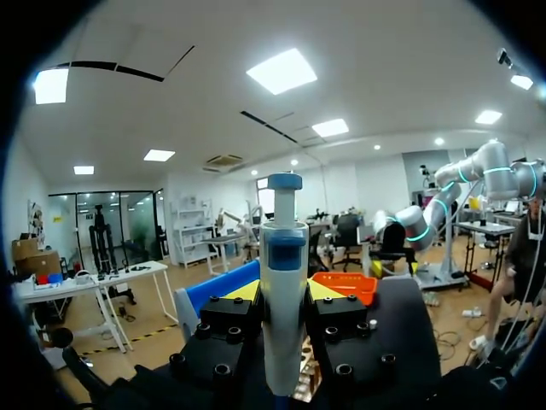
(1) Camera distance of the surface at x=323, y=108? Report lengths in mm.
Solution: It's about 2395 mm away.
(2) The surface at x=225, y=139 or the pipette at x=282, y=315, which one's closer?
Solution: The pipette at x=282, y=315 is the nearer one.
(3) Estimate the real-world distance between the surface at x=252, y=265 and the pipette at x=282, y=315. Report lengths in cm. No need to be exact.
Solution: Looks like 45 cm.
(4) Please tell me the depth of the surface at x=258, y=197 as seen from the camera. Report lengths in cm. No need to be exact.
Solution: The surface at x=258, y=197 sits about 672 cm away.
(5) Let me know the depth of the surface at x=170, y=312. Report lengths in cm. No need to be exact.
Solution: About 182 cm from the camera.
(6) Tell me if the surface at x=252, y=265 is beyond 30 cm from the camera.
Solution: Yep
